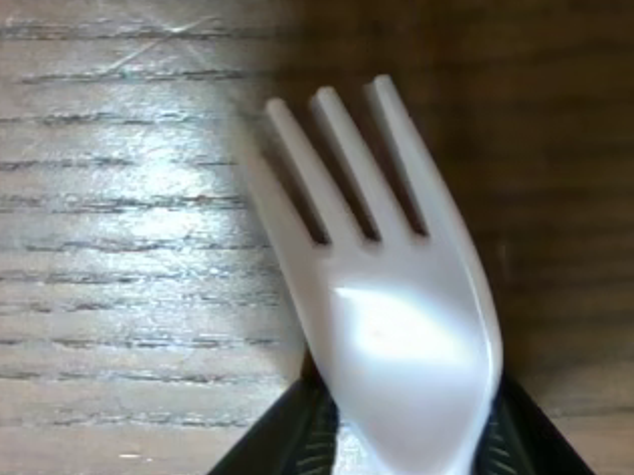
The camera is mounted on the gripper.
sensor-to-point (x=105, y=421) distance: 10.5 cm
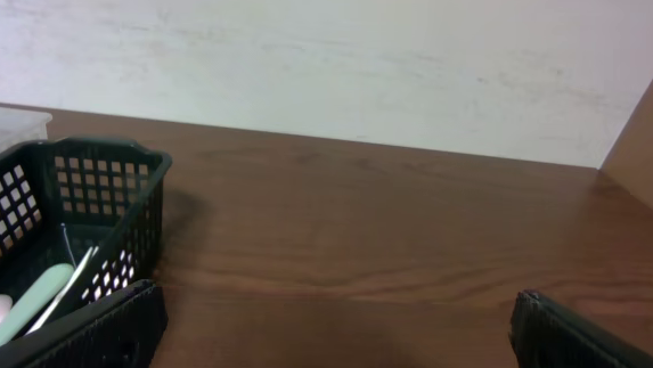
sensor-to-point (x=595, y=353) distance: 6.5 cm
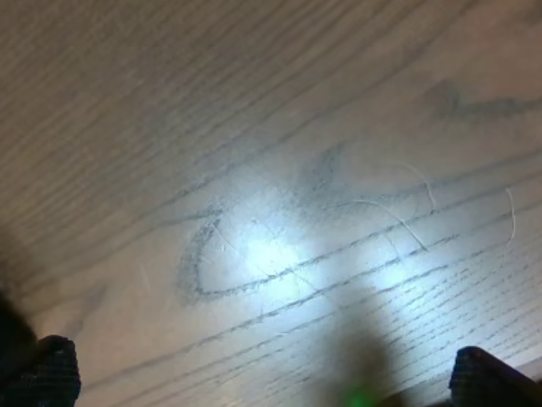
sensor-to-point (x=276, y=212) distance: 24.6 cm
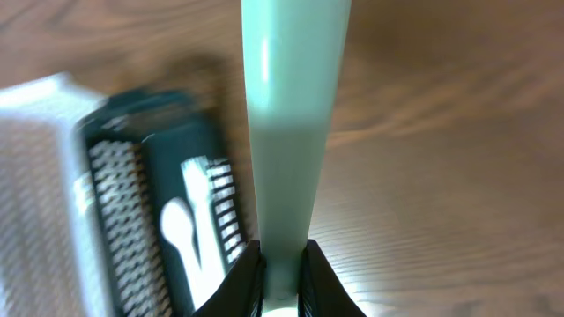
sensor-to-point (x=110, y=207) distance: 29.6 cm
